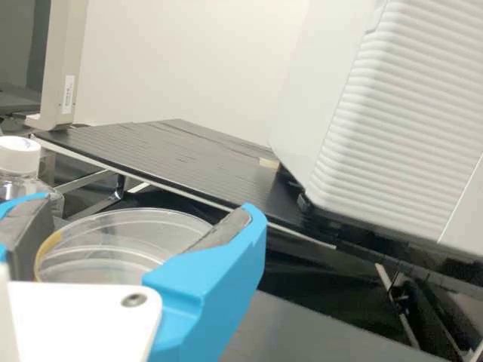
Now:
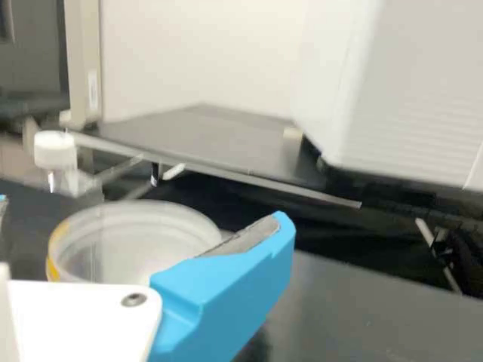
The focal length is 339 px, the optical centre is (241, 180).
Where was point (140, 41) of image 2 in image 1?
[119, 49]
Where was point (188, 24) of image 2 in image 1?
[171, 40]
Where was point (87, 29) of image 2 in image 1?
[70, 31]
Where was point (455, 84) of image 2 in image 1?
[439, 142]
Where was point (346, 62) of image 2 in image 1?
[338, 107]
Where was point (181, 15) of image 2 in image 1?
[165, 30]
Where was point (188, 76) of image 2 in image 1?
[164, 91]
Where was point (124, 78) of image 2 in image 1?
[96, 83]
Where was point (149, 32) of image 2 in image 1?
[130, 42]
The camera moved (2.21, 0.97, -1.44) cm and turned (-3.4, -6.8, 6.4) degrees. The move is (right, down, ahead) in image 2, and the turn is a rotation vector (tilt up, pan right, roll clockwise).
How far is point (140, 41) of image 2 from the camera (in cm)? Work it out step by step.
Match in image 1: (119, 49)
Lens distortion: small
Corrected for the turn = (119, 49) rotated by (3.4, 6.8, -6.4) degrees = (146, 43)
Parallax in x = 146 - 140 = 6 px, too small to triangulate
Estimated depth: about 102.3 cm
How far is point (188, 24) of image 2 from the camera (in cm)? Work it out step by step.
Match in image 1: (171, 40)
Lens distortion: small
Corrected for the turn = (171, 40) rotated by (3.4, 6.8, -6.4) degrees = (195, 26)
Parallax in x = 195 - 188 = 7 px, too small to triangulate
Estimated depth: about 97.7 cm
